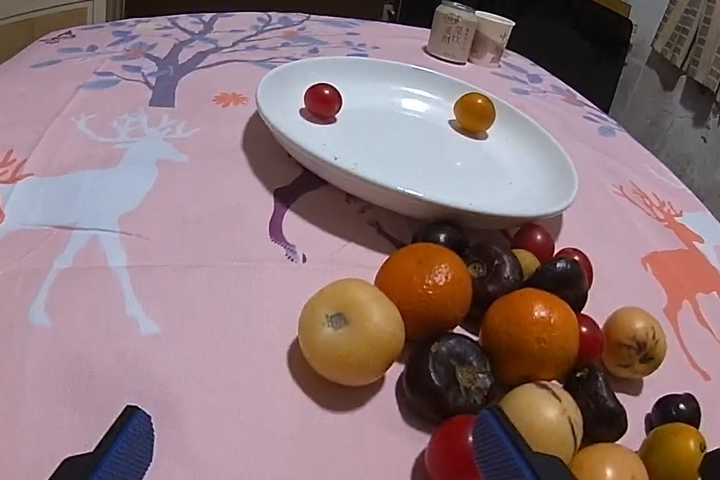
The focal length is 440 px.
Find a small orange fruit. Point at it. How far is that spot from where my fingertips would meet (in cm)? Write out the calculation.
Where the fingertips would meet: at (310, 409), depth ~ 13.1 cm
Small orange fruit: at (427, 280), depth ~ 18.4 cm
Ahead = object depth - fingertip depth = 18.4 - 13.1 = 5.3 cm
Right of the fingertips ~ 5.0 cm
Down from the fingertips ~ -4.1 cm
Straight-line distance = sqrt(ahead**2 + right**2 + down**2) = sqrt(5.3**2 + 5.0**2 + (-4.1)**2) = 8.4 cm
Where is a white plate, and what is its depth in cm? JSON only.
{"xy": [391, 147], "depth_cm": 31.8}
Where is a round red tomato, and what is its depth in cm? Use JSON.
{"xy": [451, 467], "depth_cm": 13.8}
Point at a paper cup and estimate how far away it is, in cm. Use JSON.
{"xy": [495, 28], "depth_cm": 53.2}
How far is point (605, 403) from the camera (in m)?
0.15
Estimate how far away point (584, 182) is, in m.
0.36
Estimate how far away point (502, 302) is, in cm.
17.8
